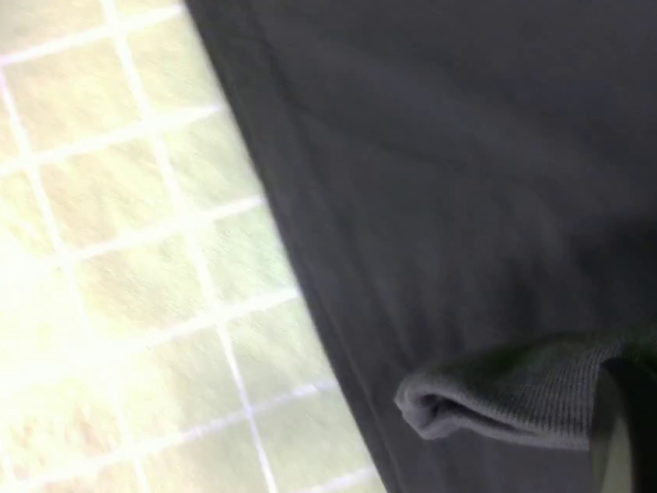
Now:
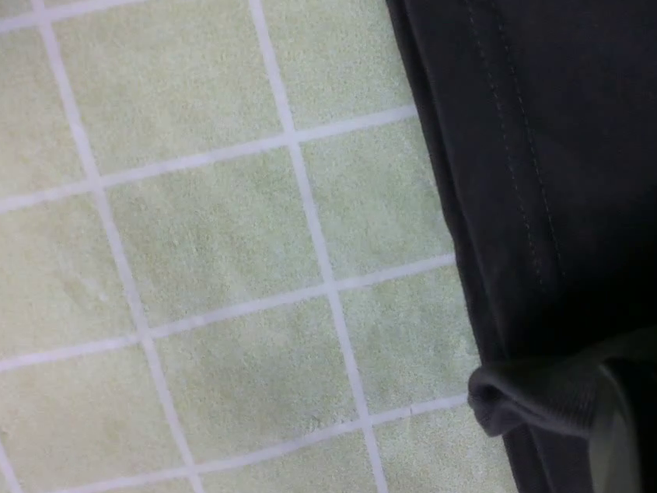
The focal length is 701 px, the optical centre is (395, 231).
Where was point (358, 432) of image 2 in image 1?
[210, 319]
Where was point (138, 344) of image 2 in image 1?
[58, 266]
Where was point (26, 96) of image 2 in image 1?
out of view
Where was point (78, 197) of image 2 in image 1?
[18, 171]
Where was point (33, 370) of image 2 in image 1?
out of view
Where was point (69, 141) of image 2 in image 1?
[12, 136]
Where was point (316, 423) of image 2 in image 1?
[181, 314]
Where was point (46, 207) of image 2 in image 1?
out of view
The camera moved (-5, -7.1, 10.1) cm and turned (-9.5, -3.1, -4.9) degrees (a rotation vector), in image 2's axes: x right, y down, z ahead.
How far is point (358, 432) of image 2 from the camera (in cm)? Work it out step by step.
Match in image 1: (210, 319)
Lens distortion: small
Corrected for the turn = (210, 319) rotated by (9.5, 3.1, 4.9) degrees = (249, 188)
Shift in y = 188 - 432 = -244 px
Pixels from centre = 188 - 231 = -43 px
Depth = (focal length * move down - pixels from centre * move ahead) / shift = (701 * (-7.1) - (-43) * 10.1) / (-244) = (-4977.1 - (-434.3)) / (-244) = -4542.8 / (-244) = 18.6 cm
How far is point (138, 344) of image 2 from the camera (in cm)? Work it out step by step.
Match in image 1: (58, 266)
Lens distortion: small
Corrected for the turn = (58, 266) rotated by (9.5, 3.1, 4.9) degrees = (104, 123)
Shift in y = 123 - 344 = -221 px
Pixels from centre = 123 - 231 = -108 px
Depth = (focal length * move down - pixels from centre * move ahead) / shift = (701 * (-7.1) - (-108) * 10.1) / (-221) = (-4977.1 - (-1090.8)) / (-221) = -3886.3 / (-221) = 17.6 cm
